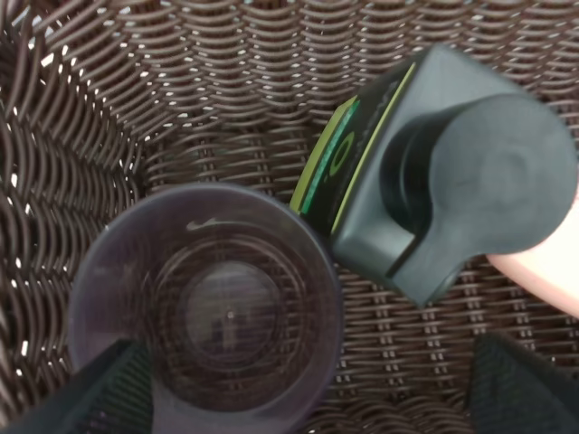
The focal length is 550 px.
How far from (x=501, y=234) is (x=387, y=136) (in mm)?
42

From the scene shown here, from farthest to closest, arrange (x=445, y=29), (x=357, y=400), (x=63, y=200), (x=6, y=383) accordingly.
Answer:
(x=357, y=400)
(x=445, y=29)
(x=63, y=200)
(x=6, y=383)

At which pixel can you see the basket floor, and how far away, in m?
[227, 54], 0.209 m

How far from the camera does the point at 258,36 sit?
0.663 ft

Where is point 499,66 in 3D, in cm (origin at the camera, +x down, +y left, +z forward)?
(-6.5, -8.7, 23.3)

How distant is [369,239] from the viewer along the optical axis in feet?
0.46

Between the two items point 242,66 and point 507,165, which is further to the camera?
point 242,66

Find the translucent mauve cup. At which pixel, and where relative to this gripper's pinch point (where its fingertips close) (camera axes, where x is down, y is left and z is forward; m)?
(204, 308), offset (0.007, 0.041, 0.106)

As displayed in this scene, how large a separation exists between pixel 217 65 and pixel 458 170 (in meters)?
0.13

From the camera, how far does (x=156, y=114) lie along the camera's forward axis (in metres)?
0.23

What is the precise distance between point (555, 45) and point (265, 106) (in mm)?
121

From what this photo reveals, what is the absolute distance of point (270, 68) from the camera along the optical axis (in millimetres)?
218

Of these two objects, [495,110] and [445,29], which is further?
[445,29]

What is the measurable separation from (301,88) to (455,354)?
0.431 ft

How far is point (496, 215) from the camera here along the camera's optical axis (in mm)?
109

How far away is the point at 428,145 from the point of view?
4.35 inches

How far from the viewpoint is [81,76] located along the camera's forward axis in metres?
0.20

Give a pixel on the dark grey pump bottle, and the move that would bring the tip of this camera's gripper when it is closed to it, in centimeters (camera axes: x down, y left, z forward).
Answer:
[434, 173], offset (-3.9, -2.4, -1.7)

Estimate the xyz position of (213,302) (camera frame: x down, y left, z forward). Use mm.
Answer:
(35, 34, 231)

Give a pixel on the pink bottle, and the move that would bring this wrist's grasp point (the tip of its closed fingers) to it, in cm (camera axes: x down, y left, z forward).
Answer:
(543,276), offset (-1.0, -8.9, 8.1)

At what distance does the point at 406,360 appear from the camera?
23.7cm
